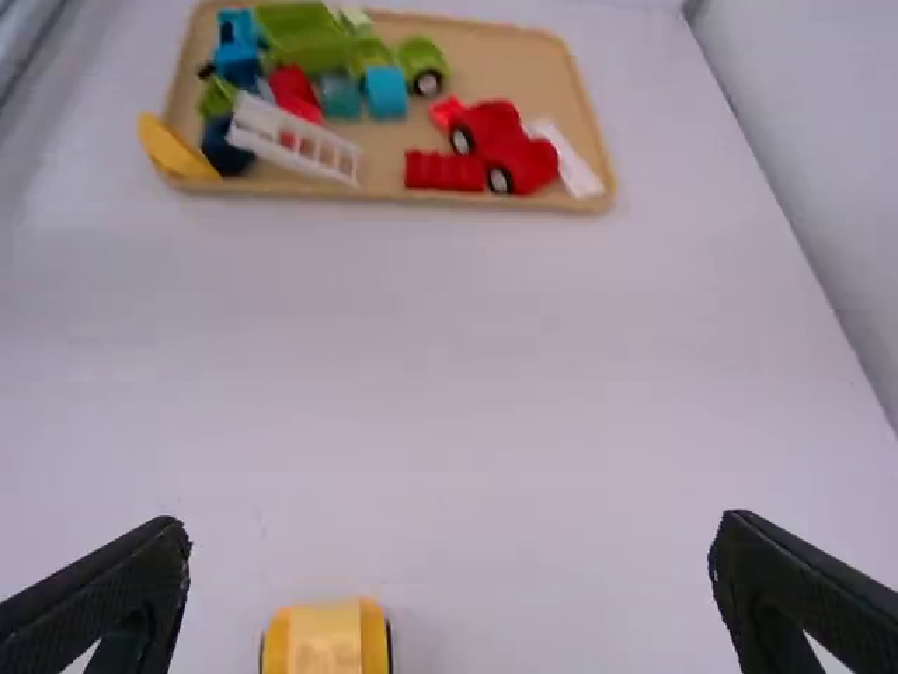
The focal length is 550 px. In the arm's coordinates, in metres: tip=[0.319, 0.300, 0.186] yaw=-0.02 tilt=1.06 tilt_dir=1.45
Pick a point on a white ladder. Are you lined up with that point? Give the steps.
White ladder: at (300, 146)
Where the gripper would land if it went straight down: (384, 650)
Error right in the image ≈ -0.088 m
Error up in the image ≈ 0.342 m
Image right, in the arm's axes = (cos(yaw), sin(yaw)) = (cos(-0.02), sin(-0.02)) = (1.000, -0.020)
Image up, in the arm's axes = (-sin(yaw), cos(yaw)) = (0.020, 1.000)
Move = error right × image right + error up × image up = -0.088 × (1.000, -0.020) + 0.342 × (0.020, 1.000) = (-0.081, 0.344) m
New position = tip + move = (0.319, 0.300) + (-0.081, 0.344) = (0.238, 0.644) m
Distance to move = √((-0.081)² + 0.344²) = 0.353 m
Lined up (within 0.02 m)? 0.353 ≥ 0.02, so no
